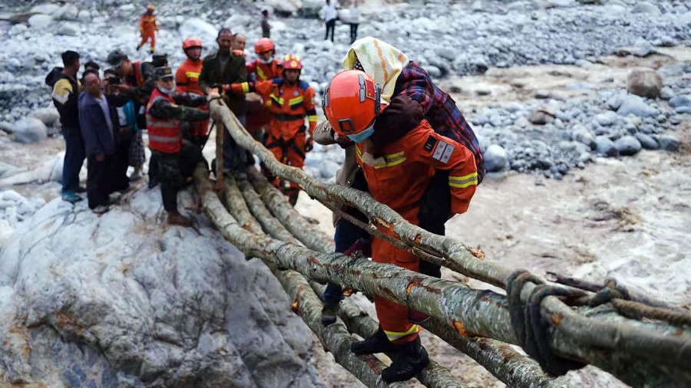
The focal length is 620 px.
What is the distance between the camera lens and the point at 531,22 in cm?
1794

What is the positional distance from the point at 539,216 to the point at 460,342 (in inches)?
178

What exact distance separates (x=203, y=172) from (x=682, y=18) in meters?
17.4

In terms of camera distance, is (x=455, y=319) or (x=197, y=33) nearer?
(x=455, y=319)

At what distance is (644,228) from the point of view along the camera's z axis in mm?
7020

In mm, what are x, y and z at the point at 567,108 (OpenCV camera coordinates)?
(3824, -1478, 10789)

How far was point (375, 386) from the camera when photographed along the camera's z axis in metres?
3.35

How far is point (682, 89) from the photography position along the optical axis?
37.9 ft

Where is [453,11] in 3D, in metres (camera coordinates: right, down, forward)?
(3.35, -5.68, 19.39)

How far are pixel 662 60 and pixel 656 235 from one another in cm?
954

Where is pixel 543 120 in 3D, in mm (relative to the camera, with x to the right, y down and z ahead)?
(3233, -1194, 10180)

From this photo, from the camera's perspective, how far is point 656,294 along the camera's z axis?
5.80 m

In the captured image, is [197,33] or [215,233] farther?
[197,33]

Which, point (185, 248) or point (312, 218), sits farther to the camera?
point (312, 218)

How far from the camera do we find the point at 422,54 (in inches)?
561

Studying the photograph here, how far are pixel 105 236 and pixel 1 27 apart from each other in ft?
43.6

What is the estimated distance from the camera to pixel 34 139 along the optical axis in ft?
33.4

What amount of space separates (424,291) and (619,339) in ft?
3.47

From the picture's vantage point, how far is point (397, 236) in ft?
9.62

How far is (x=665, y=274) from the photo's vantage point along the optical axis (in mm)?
6105

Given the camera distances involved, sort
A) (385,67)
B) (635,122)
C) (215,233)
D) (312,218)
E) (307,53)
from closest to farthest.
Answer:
1. (385,67)
2. (215,233)
3. (312,218)
4. (635,122)
5. (307,53)

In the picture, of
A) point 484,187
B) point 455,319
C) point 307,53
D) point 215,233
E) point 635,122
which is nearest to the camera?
point 455,319

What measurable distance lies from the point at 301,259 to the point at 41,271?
255cm
